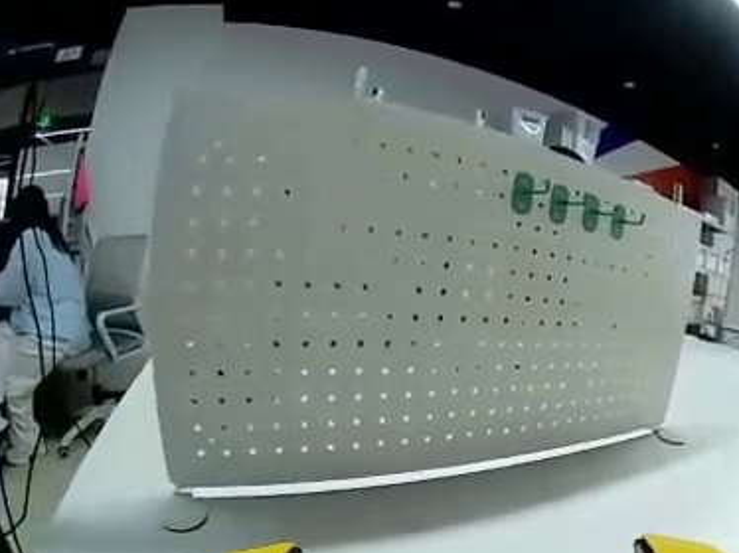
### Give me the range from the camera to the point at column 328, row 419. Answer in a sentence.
The point at column 328, row 419 sits about 37.8 cm away.

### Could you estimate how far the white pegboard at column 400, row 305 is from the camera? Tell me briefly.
Maybe 38.8 cm.

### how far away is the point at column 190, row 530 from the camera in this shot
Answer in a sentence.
The camera is 29.8 cm from the point at column 190, row 530.

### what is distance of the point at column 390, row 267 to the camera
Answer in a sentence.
Its depth is about 38.0 cm.

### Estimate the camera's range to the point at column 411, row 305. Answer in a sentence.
I'd estimate 39.0 cm.

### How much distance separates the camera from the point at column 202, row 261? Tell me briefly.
33.5 cm or so.

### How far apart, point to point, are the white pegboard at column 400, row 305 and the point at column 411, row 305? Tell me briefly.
Estimated: 1.2 cm.

